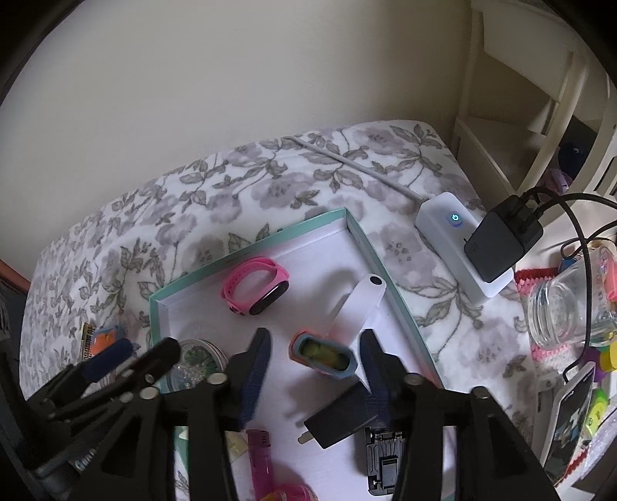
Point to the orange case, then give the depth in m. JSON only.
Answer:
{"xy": [326, 355], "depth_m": 0.132}

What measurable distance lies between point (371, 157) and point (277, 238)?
17.7 cm

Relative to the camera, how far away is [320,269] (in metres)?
0.226

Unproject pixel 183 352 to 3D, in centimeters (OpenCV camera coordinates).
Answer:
(-11.6, 7.3, 18.2)

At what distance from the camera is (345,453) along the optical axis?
0.500 ft

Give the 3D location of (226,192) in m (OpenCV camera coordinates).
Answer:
(-0.118, -0.108, 0.296)

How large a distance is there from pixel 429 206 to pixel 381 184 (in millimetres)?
74

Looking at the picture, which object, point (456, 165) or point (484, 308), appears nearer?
point (484, 308)

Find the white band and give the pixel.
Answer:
(361, 305)

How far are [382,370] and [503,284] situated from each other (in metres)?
0.172

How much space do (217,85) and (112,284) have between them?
0.344 m

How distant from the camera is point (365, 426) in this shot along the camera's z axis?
13.1 cm

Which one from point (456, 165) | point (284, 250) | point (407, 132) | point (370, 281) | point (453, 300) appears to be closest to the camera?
point (370, 281)

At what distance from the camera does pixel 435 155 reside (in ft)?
0.906

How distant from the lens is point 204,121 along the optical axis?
30.0 cm

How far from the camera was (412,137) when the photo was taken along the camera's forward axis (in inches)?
11.63

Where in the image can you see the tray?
[390,278]

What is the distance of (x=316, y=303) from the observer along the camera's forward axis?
21.3 cm

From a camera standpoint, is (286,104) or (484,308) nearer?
(484,308)

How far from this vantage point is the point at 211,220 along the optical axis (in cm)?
27.9
